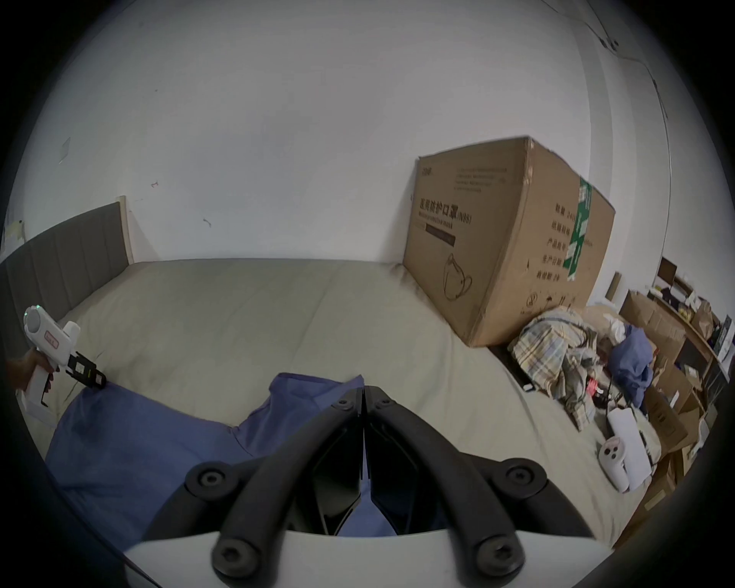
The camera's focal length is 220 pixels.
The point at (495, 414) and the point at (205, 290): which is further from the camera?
the point at (205, 290)
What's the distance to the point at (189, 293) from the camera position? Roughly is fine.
54 cm
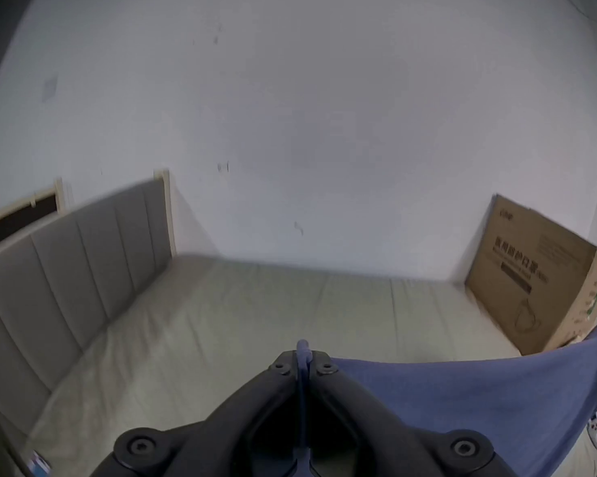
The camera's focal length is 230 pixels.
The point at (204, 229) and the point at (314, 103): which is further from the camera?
the point at (204, 229)
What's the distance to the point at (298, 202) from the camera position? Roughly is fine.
93 cm
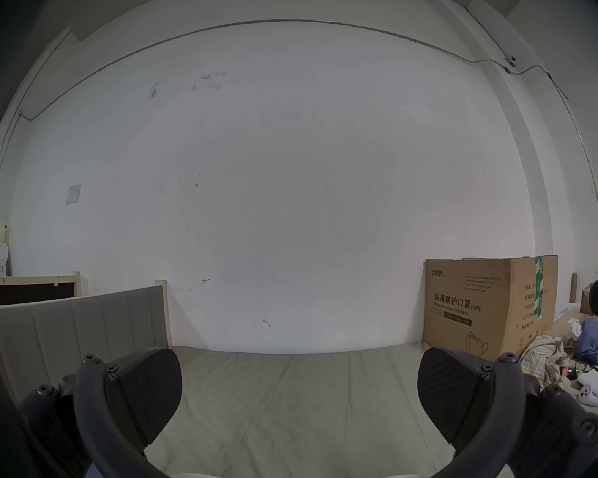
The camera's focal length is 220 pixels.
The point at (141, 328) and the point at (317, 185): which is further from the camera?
the point at (317, 185)
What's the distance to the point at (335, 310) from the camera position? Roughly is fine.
110 cm
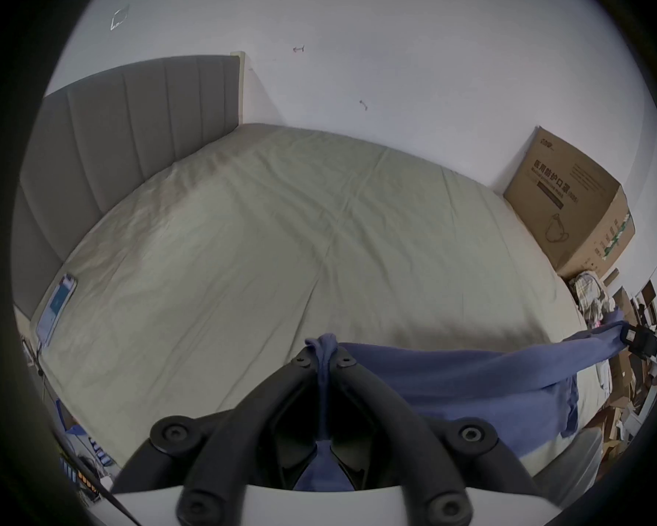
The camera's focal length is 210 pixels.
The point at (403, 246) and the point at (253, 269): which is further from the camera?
the point at (403, 246)
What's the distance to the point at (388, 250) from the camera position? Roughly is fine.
37 cm
